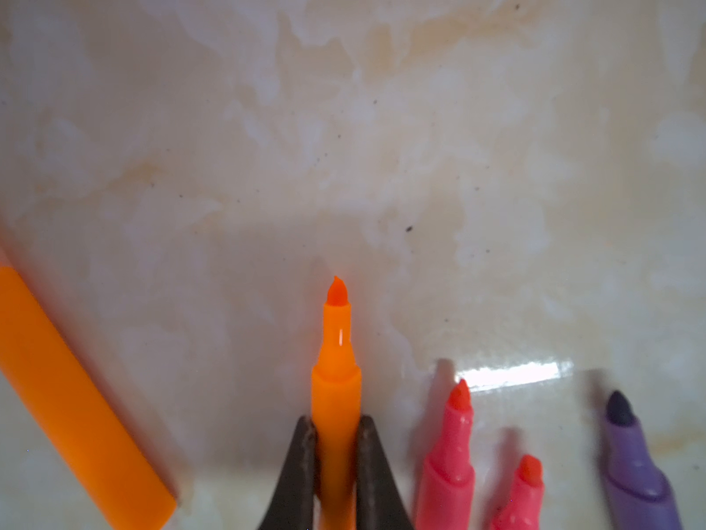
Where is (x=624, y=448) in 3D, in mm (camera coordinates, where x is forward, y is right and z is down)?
(91, 77, 49)

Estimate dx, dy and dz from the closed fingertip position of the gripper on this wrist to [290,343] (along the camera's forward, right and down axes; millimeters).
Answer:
(1, -13, -27)

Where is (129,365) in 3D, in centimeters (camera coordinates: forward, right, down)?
(9.5, -7.6, 3.2)

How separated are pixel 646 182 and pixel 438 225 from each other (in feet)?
0.189

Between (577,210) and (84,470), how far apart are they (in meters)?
0.165

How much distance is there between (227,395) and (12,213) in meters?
0.088

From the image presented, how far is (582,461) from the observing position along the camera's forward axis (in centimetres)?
10.0

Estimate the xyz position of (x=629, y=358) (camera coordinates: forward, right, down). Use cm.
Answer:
(9.6, 8.3, 2.6)

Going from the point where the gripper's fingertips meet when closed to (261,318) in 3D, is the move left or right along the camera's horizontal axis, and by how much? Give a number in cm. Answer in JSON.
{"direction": "left", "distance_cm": 2.2}

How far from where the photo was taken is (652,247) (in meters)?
0.091

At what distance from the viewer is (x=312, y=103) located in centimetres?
8.5

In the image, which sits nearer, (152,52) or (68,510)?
(152,52)

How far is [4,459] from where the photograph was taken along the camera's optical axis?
0.330ft

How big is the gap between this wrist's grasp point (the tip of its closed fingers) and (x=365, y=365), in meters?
0.023

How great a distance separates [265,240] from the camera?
0.295ft

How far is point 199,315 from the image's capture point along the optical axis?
0.093 metres

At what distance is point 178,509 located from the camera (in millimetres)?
103

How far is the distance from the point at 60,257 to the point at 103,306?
0.066 feet

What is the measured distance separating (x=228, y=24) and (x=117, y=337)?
0.320 feet

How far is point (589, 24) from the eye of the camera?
0.083 metres

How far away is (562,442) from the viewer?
0.099 metres

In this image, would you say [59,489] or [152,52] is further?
[59,489]

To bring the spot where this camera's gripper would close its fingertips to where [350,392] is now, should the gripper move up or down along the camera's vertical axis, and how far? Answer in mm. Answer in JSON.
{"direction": "up", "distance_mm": 17}
